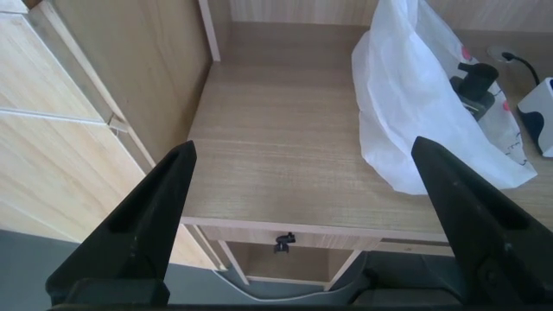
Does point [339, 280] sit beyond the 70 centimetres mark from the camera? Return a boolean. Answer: True
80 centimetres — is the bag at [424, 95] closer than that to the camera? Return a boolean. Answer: True
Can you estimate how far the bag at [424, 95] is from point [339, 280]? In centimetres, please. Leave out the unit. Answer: 81.1
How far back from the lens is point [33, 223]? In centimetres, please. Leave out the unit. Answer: 82.7
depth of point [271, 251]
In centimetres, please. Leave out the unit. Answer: 93.7
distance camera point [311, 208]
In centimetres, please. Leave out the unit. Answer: 38.7
